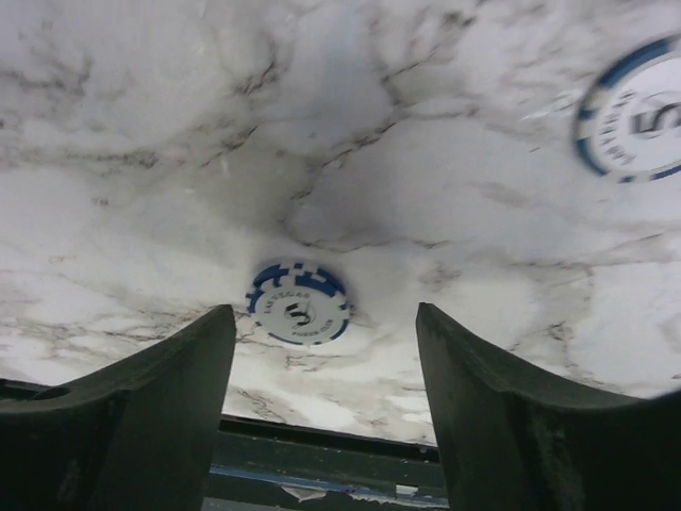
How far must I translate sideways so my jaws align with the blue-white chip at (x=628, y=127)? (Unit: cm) 8.5 right
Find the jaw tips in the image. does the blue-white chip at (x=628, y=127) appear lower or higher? higher
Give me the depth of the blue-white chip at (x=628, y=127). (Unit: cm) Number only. 11.4
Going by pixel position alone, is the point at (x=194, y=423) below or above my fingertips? below
